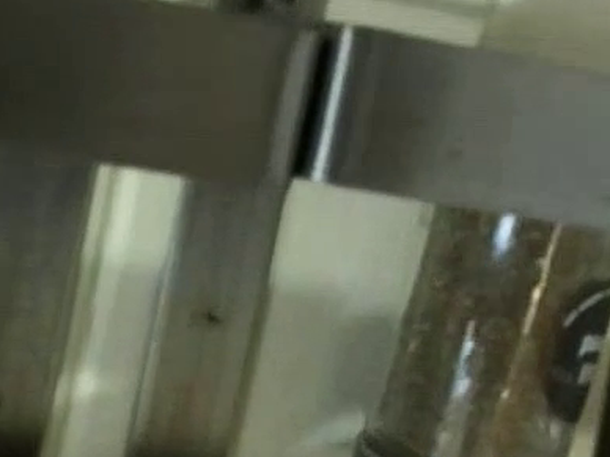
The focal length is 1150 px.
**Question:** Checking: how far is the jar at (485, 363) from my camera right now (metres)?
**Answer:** 0.249 m.

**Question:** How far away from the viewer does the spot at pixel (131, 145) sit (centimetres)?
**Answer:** 16.8 cm.

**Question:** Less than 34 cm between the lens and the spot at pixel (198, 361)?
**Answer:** Yep.

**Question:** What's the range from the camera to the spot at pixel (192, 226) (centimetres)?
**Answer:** 26.4 cm.

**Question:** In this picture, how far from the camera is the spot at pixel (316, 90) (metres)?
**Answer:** 0.183 m.

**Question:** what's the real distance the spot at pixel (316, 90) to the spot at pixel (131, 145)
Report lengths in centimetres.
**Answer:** 3.2 cm.

